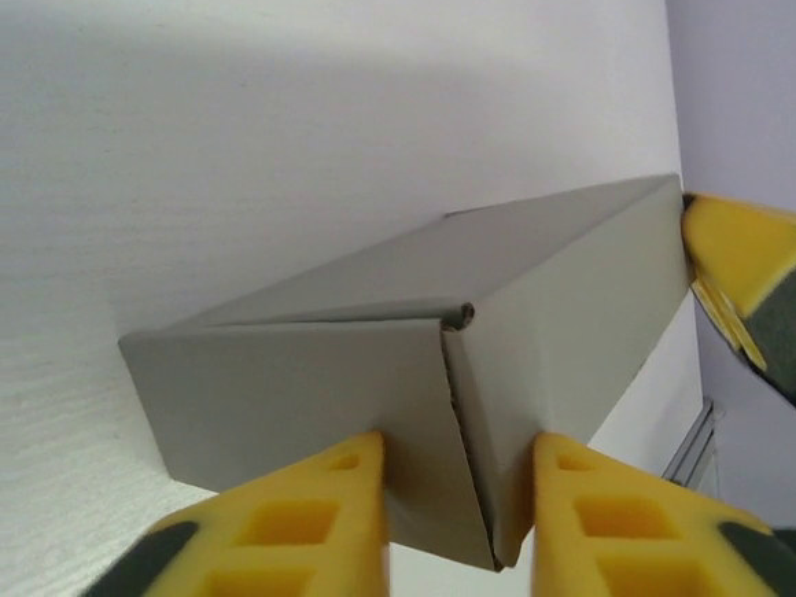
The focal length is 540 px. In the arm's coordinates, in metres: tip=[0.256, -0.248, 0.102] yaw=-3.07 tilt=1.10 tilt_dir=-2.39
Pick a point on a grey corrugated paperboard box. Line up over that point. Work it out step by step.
Grey corrugated paperboard box: at (496, 325)
Where the gripper would land: (173, 424)
Gap right in the image ≈ -0.007 m (as if seen from straight overhead; perspective puts the point's pixel right of the landing spot)
Gap up in the image ≈ 0.024 m
Image right, in the arm's axes = (cos(yaw), sin(yaw)) = (cos(-3.07), sin(-3.07)) = (-0.997, -0.072)
Image up, in the arm's axes = (-sin(yaw), cos(yaw)) = (0.072, -0.997)
Move = gap right * image right + gap up * image up = -0.007 * (-0.997, -0.072) + 0.024 * (0.072, -0.997) = (0.009, -0.023) m
New position = tip + move = (0.256, -0.248) + (0.009, -0.023) = (0.265, -0.271) m
Distance to move = sqrt(0.009^2 + (-0.023)^2) = 0.025 m
Lined up before moving (within 0.02 m)? 0.025 >= 0.02, so no
